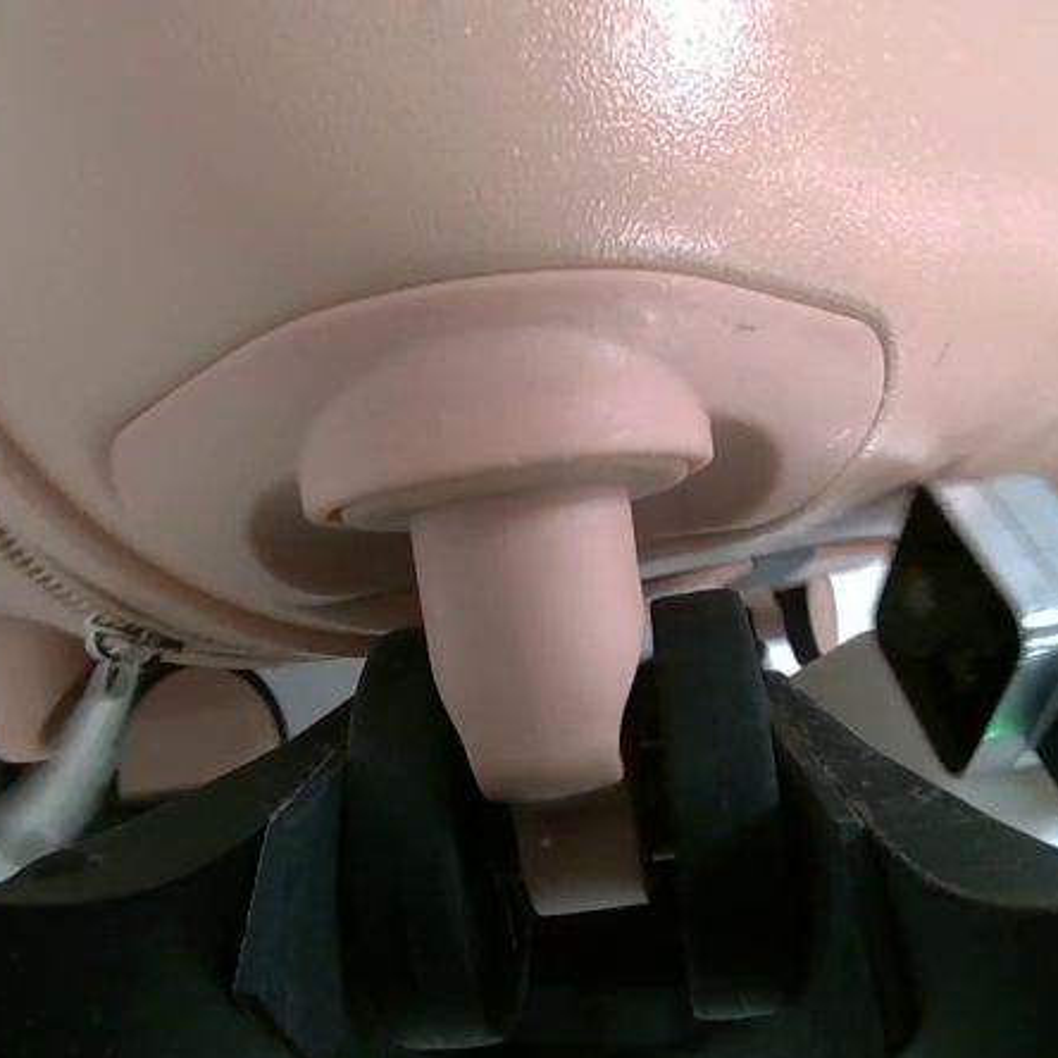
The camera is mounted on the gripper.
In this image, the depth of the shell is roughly 0.084 m.
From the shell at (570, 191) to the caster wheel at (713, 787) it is 0.062 m.
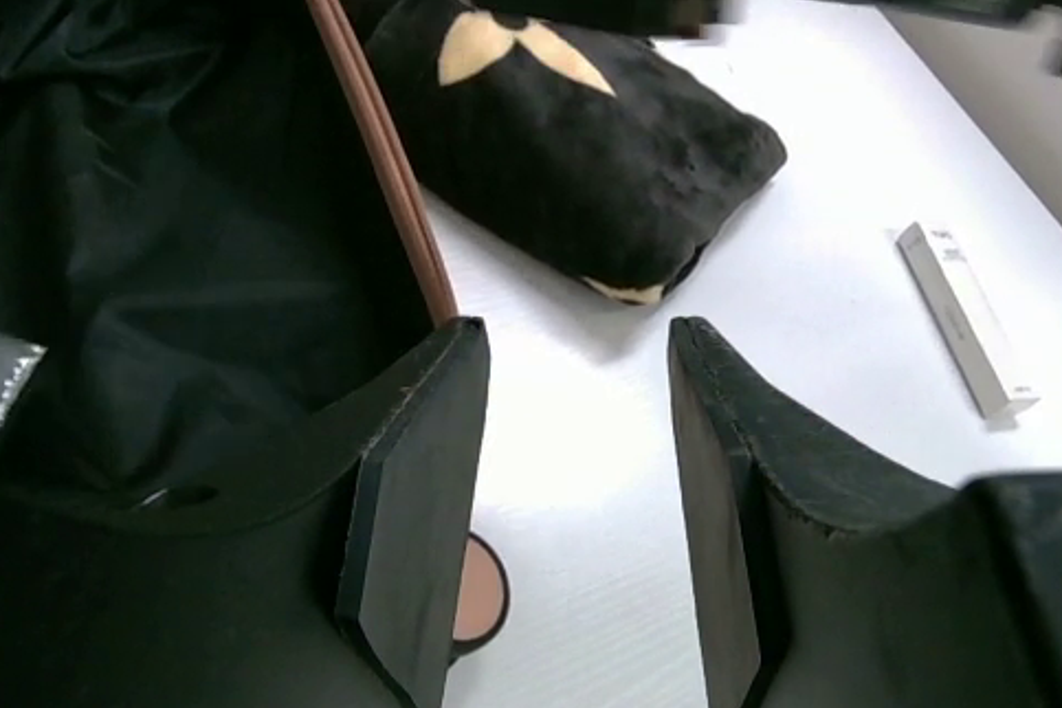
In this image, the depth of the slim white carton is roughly 0.643 m.
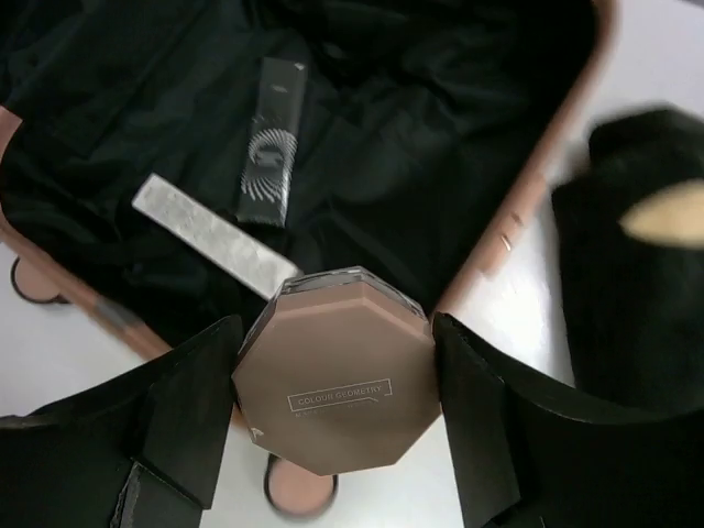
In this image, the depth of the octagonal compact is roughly 0.130 m.
